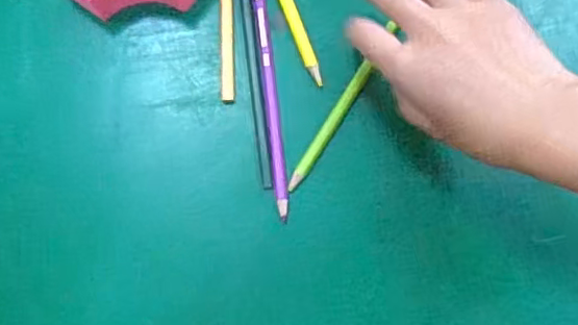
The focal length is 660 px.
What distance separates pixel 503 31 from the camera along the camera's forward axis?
304 millimetres

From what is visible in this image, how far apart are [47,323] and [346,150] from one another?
0.663 ft

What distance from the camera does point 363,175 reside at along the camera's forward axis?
39.9cm

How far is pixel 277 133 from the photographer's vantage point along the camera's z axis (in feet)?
1.307

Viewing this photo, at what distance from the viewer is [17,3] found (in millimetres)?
424

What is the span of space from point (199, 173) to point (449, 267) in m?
0.159

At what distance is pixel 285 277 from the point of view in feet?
1.281

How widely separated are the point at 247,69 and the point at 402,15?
0.112 m

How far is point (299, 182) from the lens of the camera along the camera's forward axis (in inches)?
15.53

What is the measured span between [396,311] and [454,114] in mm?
141

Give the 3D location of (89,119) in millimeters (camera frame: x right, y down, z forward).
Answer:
(-123, -27, 407)

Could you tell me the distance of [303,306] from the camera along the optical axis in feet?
1.275

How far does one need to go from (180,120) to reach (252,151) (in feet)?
0.162

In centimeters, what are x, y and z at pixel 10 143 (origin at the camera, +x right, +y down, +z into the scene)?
(-17.2, -1.2, 40.7)

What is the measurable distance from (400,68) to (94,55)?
20.1 cm

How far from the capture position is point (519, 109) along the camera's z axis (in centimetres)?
29.0

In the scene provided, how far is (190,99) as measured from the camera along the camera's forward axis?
0.407 meters

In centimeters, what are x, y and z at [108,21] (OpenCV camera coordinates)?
(-11.3, -8.9, 41.1)
